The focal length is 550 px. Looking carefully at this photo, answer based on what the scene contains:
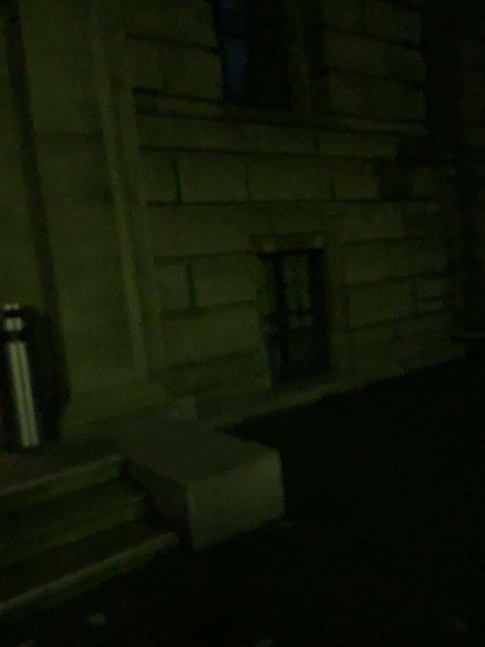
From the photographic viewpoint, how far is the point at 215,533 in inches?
123

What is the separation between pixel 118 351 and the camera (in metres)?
4.60

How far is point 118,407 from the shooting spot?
14.8ft

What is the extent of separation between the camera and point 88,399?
432cm

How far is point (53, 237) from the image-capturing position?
421cm

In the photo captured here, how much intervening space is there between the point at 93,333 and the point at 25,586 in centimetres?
205

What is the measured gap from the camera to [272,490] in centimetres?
338

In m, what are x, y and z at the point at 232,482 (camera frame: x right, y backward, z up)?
(-0.05, -3.19, -0.97)

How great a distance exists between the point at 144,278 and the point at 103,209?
78cm

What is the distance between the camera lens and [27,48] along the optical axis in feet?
13.6

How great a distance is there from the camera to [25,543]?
2957 mm

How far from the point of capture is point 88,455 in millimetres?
3654

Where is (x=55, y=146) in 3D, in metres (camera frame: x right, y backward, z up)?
(-1.43, -4.22, 1.30)

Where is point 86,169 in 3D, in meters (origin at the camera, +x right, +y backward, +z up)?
(-1.23, -4.34, 1.16)
